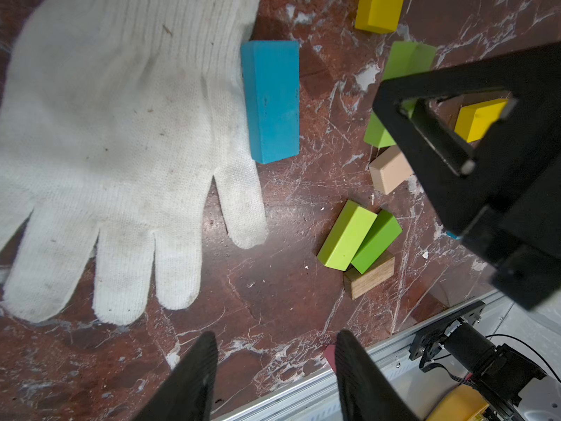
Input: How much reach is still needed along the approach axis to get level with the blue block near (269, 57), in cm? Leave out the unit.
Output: 8.1
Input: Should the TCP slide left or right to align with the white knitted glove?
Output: left
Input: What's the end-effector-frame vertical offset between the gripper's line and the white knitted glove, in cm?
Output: 7.2 up
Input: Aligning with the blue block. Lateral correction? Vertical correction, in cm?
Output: 0.3 left, 9.9 up
